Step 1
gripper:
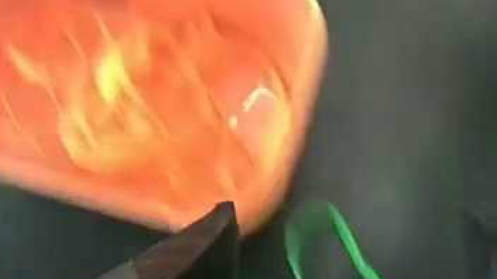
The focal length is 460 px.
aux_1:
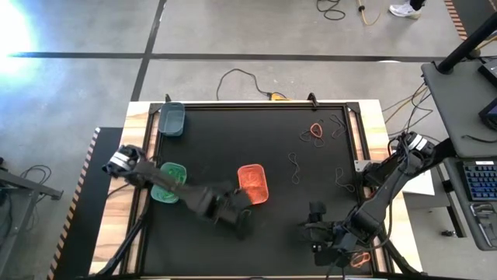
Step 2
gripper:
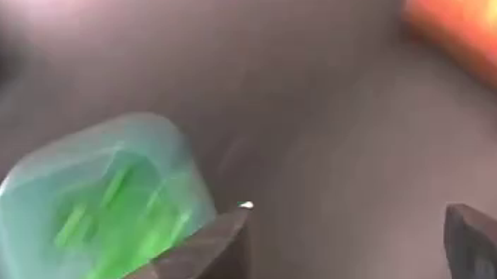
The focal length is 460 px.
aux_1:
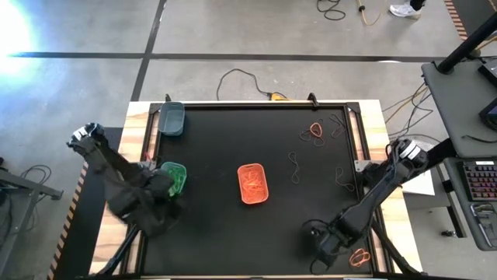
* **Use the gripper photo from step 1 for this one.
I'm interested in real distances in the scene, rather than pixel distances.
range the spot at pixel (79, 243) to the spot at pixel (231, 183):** 7.2 cm.
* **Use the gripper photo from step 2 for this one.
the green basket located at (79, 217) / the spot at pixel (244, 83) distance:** 13.9 cm.
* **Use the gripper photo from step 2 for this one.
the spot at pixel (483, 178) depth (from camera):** 29.0 cm.
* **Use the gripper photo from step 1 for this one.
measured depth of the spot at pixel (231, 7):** 19.7 cm.
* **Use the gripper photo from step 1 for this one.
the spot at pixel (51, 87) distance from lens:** 21.0 cm.
